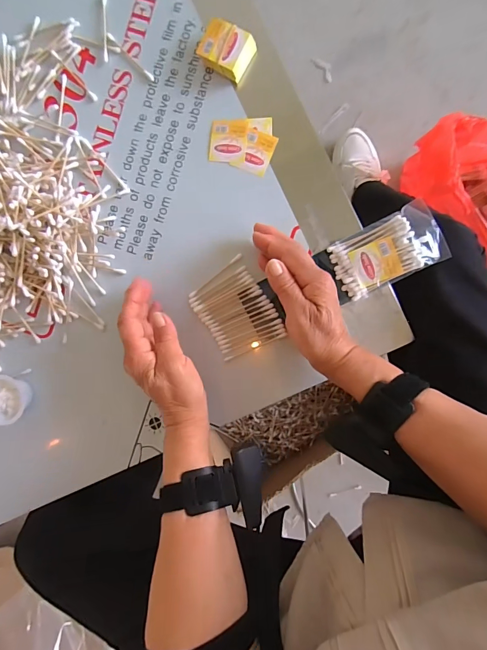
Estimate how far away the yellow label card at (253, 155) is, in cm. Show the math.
Endpoints: (261, 132), (246, 171)
Physical span: about 4.5 cm
Span in pixels = sqrt((261 - 246)^2 + (171 - 132)^2) = 42 px
Focal length: about 370 px
Depth = focal length * physical span / span in pixels = 370 * 4.5 / 42 = 39.6 cm
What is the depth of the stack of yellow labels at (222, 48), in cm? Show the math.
Endpoints: (202, 35), (251, 62)
Physical span: about 5.9 cm
Span in pixels = sqrt((251 - 202)^2 + (62 - 35)^2) = 56 px
Depth = focal length * physical span / span in pixels = 370 * 5.9 / 56 = 39.0 cm
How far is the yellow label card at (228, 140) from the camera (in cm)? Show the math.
Endpoints: (233, 119), (233, 166)
Physical span: about 5.0 cm
Span in pixels = 166 - 119 = 47 px
Depth = focal length * physical span / span in pixels = 370 * 5.0 / 47 = 39.4 cm
